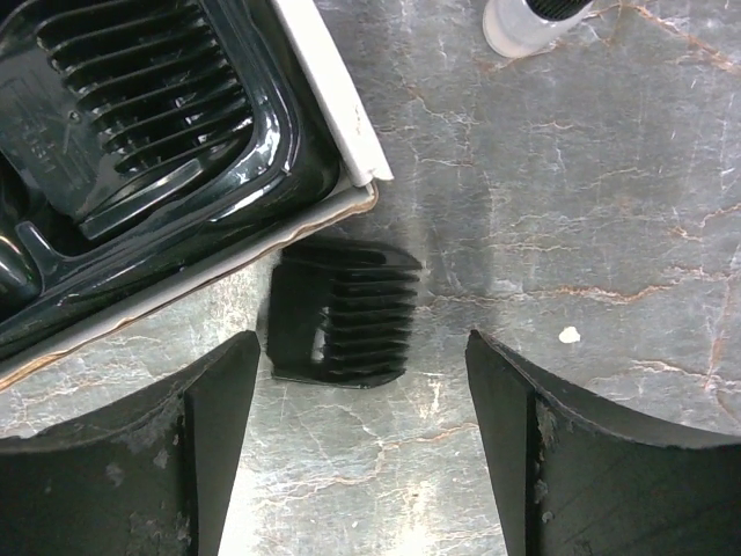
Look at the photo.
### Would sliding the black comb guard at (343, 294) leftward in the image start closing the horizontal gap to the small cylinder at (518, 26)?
no

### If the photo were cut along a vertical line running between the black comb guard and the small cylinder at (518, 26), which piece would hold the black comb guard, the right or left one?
left

